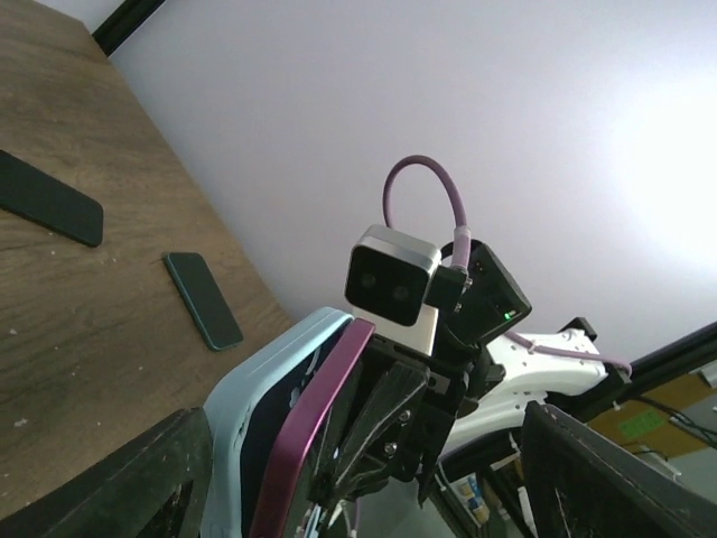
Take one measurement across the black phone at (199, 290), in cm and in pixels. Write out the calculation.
Real span ≈ 14.9 cm
Endpoints: (179, 252), (229, 348)
Span in the image = sqrt((229 - 179)^2 + (348 - 252)^2) = 108 px
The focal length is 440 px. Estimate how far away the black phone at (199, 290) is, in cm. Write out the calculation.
Depth = focal length * real span / span in the image = 440 * 14.9 / 108 = 60.7 cm
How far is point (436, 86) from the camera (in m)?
0.722
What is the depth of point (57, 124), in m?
0.549
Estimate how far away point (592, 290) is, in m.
0.740
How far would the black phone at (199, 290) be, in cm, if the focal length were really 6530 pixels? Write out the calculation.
Depth = focal length * real span / span in the image = 6530 * 14.9 / 108 = 900.9 cm
